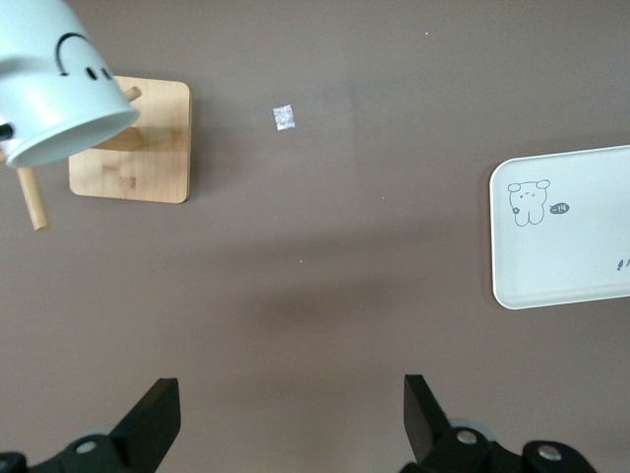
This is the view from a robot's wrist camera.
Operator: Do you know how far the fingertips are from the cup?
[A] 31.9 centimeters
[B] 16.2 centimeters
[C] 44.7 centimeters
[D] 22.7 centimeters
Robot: D
